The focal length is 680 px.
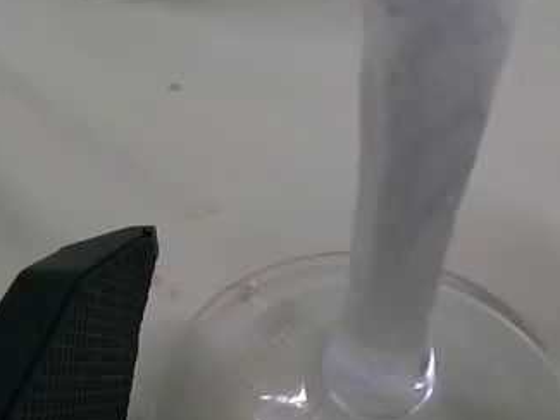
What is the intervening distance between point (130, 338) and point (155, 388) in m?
0.031

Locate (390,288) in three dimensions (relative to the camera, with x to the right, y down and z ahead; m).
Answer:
(0.013, 0.009, 0.081)

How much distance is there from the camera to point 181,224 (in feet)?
0.524

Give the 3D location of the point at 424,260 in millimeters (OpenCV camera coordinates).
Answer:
(16, 6, 76)

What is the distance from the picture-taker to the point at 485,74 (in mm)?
65

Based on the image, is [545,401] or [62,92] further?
[62,92]

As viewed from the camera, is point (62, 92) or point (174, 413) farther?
point (62, 92)

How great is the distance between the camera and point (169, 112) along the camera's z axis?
20.8 centimetres

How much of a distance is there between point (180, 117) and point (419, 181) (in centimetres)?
14.9

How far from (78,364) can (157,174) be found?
0.110 metres

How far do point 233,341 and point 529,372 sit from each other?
53mm

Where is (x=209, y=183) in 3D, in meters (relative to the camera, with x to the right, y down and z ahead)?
(-0.018, -0.007, 0.175)

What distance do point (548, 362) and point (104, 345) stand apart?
8.1 cm

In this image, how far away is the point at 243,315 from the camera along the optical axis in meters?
0.131

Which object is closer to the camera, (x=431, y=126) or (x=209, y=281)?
(x=431, y=126)

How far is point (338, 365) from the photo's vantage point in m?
0.116

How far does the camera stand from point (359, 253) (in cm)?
7.6

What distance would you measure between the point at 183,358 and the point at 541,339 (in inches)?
2.60

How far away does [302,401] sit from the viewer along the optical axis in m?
0.115

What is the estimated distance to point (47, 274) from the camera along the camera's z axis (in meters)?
0.076

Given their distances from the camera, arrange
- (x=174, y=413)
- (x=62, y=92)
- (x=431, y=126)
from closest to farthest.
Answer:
(x=431, y=126)
(x=174, y=413)
(x=62, y=92)

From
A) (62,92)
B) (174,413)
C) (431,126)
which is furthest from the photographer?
(62,92)

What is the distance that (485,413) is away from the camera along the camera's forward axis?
0.112m
